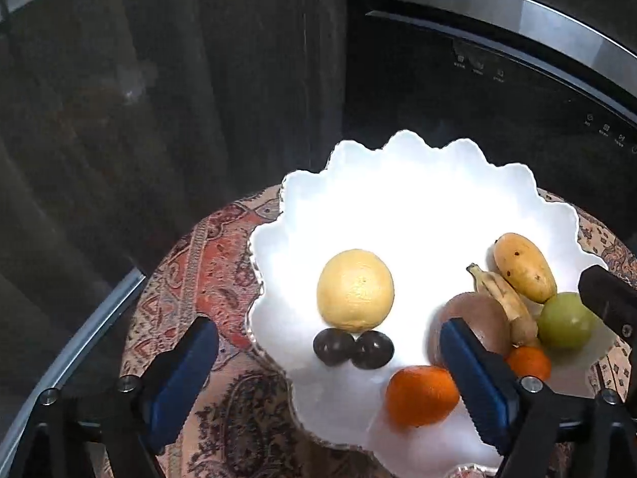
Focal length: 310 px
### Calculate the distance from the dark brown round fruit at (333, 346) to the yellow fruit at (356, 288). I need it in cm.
Best guess: 4.1cm.

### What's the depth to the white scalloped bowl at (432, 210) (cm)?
Maybe 28.2cm.

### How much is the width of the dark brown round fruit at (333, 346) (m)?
About 0.027m.

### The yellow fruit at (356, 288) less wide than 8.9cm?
yes

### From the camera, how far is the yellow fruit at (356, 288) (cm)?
That's 19.8cm.

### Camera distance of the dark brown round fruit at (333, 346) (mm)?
The dark brown round fruit at (333, 346) sits about 198mm away.

